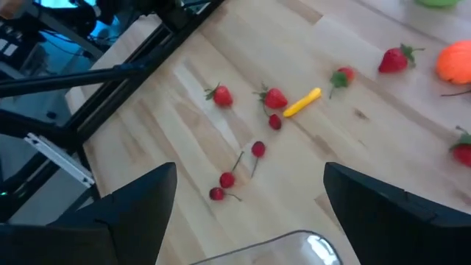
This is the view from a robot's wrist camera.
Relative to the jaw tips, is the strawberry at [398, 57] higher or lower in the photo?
higher
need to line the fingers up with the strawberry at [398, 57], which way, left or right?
right
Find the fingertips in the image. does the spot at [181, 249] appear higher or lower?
lower
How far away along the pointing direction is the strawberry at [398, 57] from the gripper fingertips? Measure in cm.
around 23.0cm
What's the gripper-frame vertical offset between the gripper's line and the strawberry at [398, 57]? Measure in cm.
up: 3.7cm
